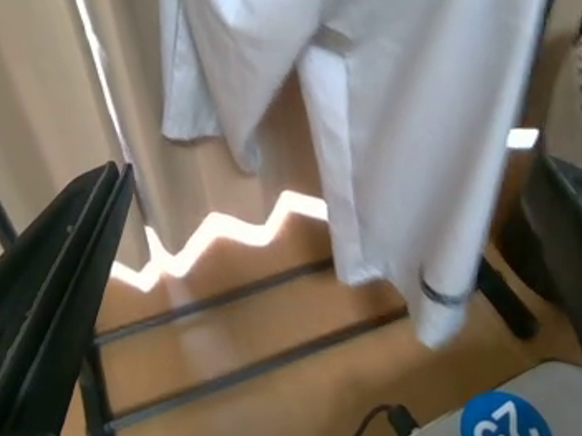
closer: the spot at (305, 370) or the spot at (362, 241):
The spot at (362, 241).
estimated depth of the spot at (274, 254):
43 in.
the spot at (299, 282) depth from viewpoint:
41 in.
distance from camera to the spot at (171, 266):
42 in.
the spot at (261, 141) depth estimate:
39 in.
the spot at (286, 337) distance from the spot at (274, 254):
7 in.
